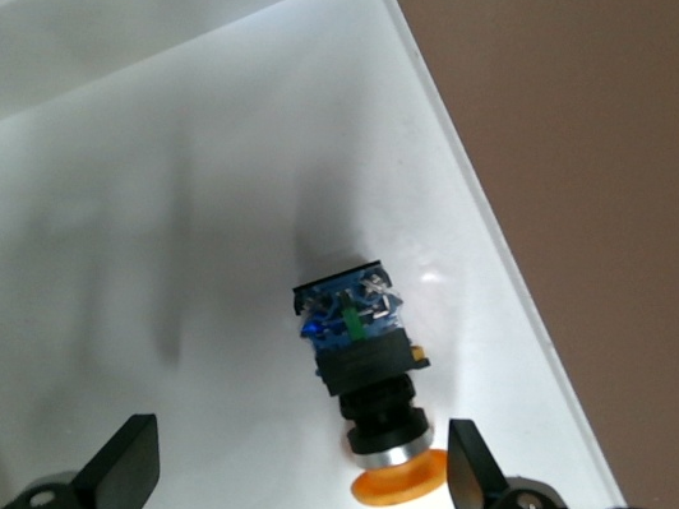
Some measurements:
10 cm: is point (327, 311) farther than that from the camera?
Yes

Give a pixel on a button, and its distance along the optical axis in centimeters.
(363, 370), 17 cm

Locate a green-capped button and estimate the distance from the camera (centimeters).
Not in the image

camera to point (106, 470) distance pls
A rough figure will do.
About 12 cm

